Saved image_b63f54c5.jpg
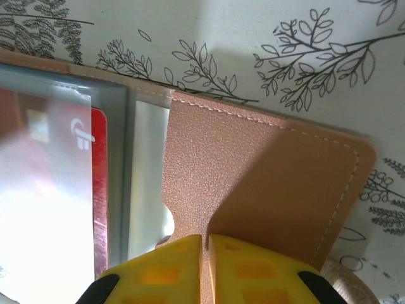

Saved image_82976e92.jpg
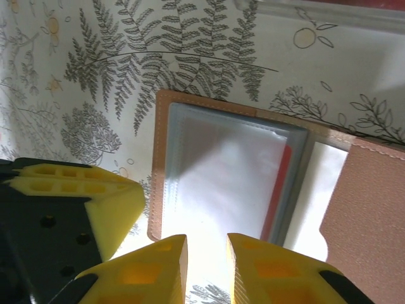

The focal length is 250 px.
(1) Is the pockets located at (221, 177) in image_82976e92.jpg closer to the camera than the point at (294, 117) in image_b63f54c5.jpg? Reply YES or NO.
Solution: NO
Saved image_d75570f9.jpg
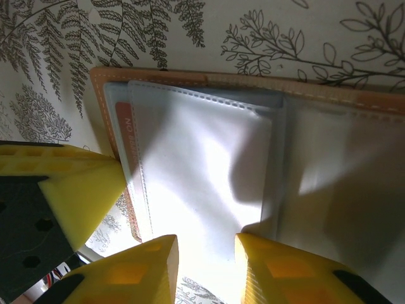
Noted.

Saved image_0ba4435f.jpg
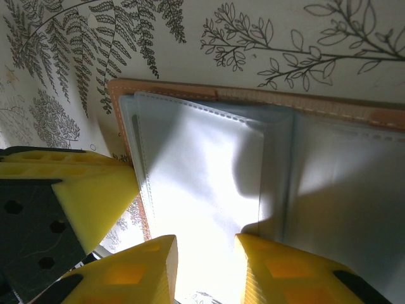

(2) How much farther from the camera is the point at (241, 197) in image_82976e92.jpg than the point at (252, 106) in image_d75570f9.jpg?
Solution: 49mm
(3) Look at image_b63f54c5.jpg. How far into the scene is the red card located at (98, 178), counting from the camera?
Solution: about 89mm
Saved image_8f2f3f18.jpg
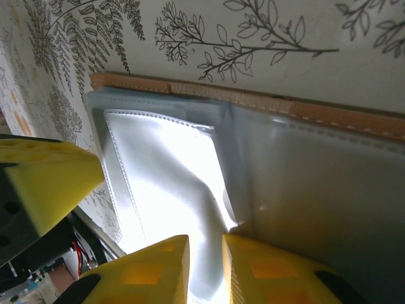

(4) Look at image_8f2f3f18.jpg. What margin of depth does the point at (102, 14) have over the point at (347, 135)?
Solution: about 49mm
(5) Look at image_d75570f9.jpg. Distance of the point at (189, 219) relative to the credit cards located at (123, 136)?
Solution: about 46mm
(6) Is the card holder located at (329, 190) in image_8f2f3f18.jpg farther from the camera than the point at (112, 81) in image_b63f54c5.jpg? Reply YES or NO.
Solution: NO
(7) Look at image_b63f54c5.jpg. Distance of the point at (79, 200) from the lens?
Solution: about 100mm
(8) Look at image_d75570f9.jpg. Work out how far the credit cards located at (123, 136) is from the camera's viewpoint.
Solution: about 106mm
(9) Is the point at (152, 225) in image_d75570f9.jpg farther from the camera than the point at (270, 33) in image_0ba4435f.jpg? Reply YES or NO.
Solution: YES
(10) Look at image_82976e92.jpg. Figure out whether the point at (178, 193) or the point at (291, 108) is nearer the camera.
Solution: the point at (291, 108)
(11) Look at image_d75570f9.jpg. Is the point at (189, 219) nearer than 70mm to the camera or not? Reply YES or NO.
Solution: NO
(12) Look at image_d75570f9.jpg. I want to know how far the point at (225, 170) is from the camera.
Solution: about 84mm
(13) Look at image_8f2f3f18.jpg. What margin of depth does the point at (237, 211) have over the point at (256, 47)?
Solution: about 23mm
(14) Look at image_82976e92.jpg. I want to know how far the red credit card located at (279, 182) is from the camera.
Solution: about 105mm
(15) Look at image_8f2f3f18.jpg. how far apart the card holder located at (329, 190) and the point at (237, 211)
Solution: about 32mm
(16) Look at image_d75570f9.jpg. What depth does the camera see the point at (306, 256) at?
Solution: about 70mm
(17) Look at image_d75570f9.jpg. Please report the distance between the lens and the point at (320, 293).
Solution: about 57mm
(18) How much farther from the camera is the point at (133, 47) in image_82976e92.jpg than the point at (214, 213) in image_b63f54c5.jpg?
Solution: 62mm
